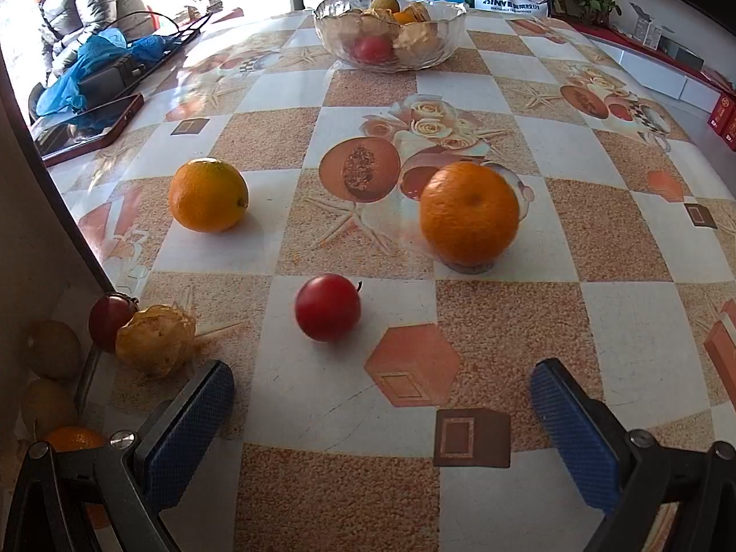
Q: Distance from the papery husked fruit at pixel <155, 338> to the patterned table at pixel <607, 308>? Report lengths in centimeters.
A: 17 cm
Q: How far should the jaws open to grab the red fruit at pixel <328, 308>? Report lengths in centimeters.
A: 2 cm
